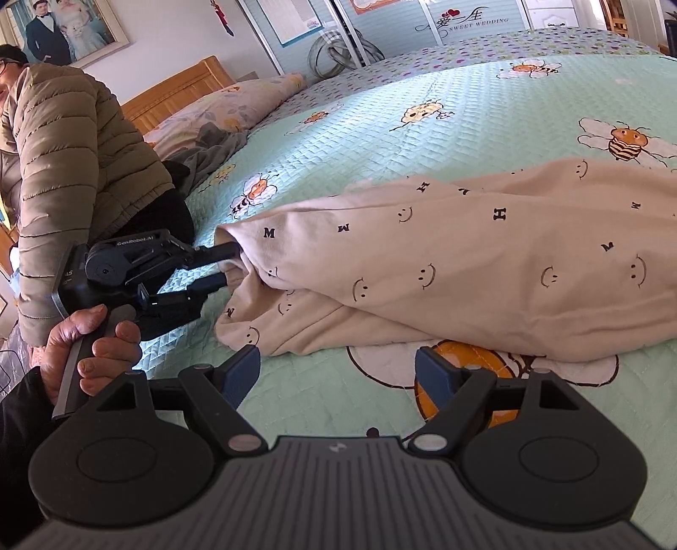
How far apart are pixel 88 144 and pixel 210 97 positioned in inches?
47.02

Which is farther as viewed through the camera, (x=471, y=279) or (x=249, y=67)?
(x=249, y=67)

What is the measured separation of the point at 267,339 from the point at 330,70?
267.4 centimetres

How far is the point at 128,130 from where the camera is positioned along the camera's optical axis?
1.510 feet

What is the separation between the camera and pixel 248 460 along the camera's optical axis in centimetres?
5.0

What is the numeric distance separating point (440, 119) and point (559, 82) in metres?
0.261

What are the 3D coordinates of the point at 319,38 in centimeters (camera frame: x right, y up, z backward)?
(-15.4, 192.5, -203.9)

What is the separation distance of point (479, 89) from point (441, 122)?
175 millimetres

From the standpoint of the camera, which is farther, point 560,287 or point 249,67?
point 249,67

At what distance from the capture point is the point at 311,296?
0.798 feet

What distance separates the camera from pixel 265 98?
135.4 cm

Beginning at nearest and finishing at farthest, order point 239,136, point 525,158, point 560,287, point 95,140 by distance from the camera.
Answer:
point 560,287 → point 525,158 → point 95,140 → point 239,136

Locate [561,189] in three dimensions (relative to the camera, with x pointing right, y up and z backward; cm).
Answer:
(17.7, 6.9, -20.0)

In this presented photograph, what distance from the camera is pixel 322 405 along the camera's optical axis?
187 mm

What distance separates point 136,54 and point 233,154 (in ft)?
4.451

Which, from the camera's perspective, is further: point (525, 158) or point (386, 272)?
point (525, 158)

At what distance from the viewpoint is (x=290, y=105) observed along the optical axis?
1318mm

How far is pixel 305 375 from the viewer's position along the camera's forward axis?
0.692 ft

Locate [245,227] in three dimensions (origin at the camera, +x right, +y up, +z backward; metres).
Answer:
(-0.088, 0.046, -0.289)

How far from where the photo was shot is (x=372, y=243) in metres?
0.232

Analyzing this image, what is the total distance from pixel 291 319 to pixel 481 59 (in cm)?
91.9

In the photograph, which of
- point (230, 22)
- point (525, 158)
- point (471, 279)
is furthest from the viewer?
point (230, 22)

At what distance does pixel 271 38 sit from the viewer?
212.8cm
